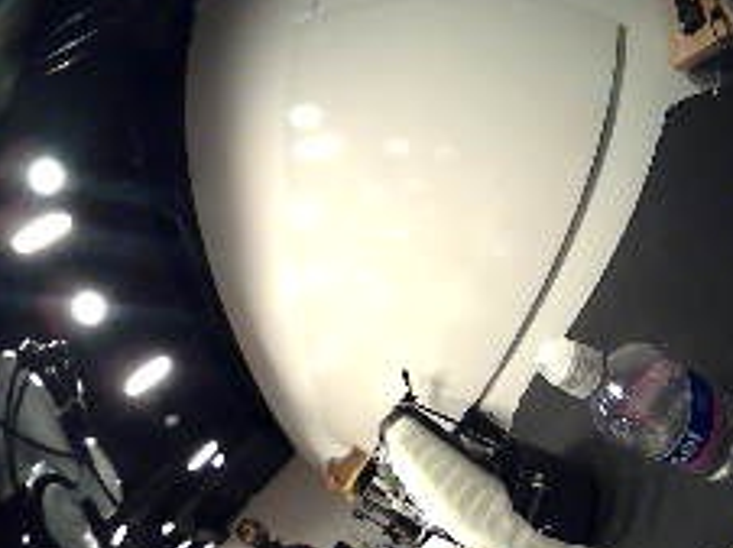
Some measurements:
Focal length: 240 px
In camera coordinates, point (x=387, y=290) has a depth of 118.8 cm.
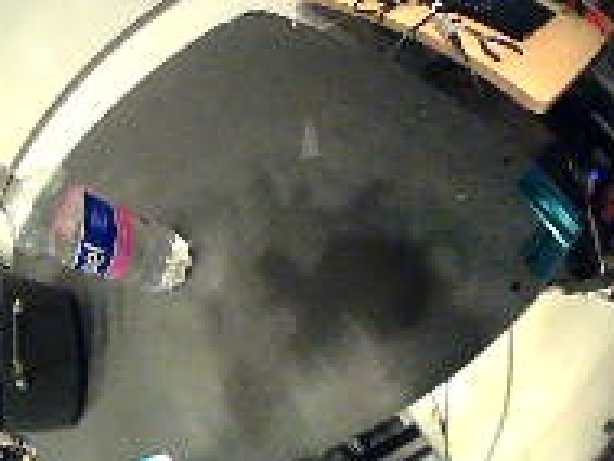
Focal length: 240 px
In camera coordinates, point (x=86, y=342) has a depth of 27.4 cm.
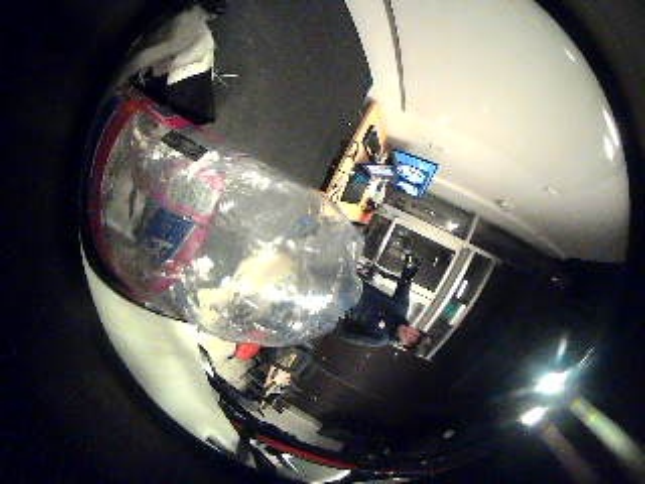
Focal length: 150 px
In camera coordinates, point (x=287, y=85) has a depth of 33.8 cm.
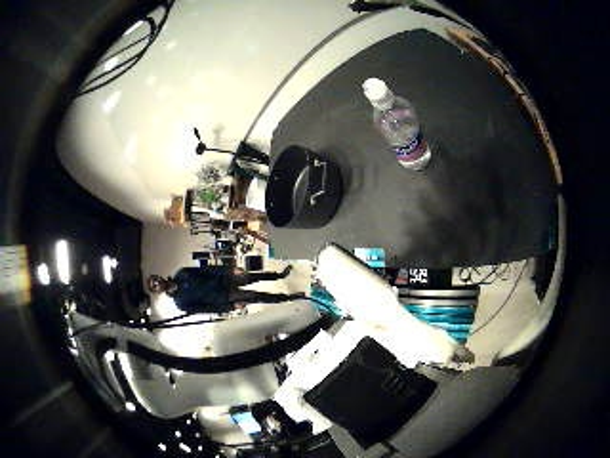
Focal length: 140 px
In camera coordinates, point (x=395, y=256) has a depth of 30.0 cm.
